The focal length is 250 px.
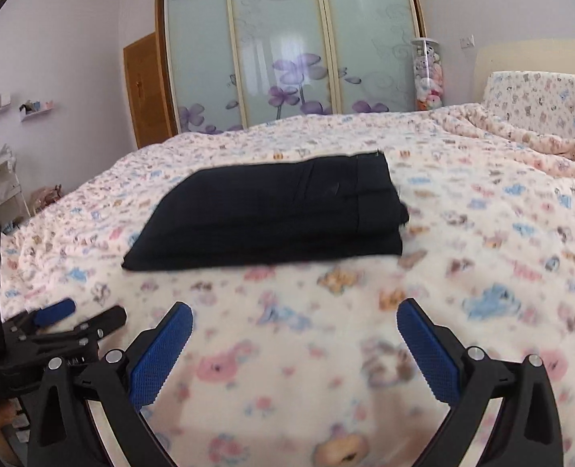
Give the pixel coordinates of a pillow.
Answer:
(537, 102)

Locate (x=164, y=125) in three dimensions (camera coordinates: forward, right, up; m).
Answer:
(2.150, -1.266, 1.101)

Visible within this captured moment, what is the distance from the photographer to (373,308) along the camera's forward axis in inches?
6.77

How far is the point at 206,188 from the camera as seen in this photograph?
1.118ft

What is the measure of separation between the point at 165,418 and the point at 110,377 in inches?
3.28

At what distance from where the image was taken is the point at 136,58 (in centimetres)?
222.2

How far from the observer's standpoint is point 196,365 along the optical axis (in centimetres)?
13.6

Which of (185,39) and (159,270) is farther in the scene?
(185,39)

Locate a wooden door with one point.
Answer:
[147,90]

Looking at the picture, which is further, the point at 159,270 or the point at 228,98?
the point at 228,98

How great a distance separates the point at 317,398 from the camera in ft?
0.354

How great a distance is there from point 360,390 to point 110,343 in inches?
7.62

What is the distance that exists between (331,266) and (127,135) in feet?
12.081

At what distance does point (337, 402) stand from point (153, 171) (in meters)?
0.759

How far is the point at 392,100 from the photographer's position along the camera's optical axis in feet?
6.026

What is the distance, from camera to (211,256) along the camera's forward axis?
0.805ft

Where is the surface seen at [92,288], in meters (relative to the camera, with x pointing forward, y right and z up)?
(0.228, -0.238, -0.067)

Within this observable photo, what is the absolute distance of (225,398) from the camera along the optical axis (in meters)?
0.114

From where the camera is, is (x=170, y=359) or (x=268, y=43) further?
(x=268, y=43)
